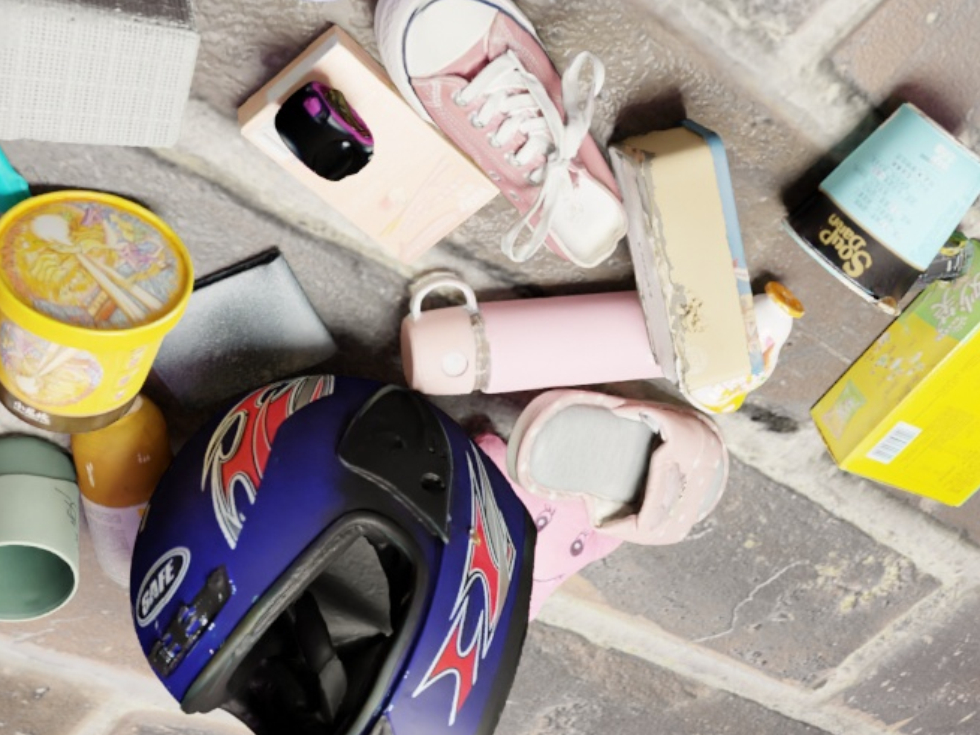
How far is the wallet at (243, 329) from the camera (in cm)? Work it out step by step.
Edges: (150, 377), (314, 307)
Actual size across the line of sight ~ 12.2 cm
Apparent size = sqrt((314 - 150)**2 + (377 - 307)**2) = 178 px
Focal length ~ 1370 px
Distance = focal length * actual size / apparent size = 1370 * 12.2 / 178 = 93.9 cm
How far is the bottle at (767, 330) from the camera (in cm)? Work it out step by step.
Edges: (792, 293), (709, 414)
Actual size across the line of sight ~ 11.1 cm
Apparent size = sqrt((792 - 709)**2 + (414 - 293)**2) = 147 px
Distance = focal length * actual size / apparent size = 1370 * 11.1 / 147 = 103.4 cm
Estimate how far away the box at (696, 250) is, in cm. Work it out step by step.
Edges: (661, 130), (717, 412)
Actual size across the line of sight ~ 19.1 cm
Apparent size = sqrt((717 - 661)**2 + (412 - 130)**2) = 288 px
Distance = focal length * actual size / apparent size = 1370 * 19.1 / 288 = 90.9 cm
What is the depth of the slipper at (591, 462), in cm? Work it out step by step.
Edges: (505, 449), (726, 486)
Actual size across the line of sight ~ 17.4 cm
Apparent size = sqrt((726 - 505)**2 + (486 - 449)**2) = 224 px
Distance = focal length * actual size / apparent size = 1370 * 17.4 / 224 = 106.4 cm
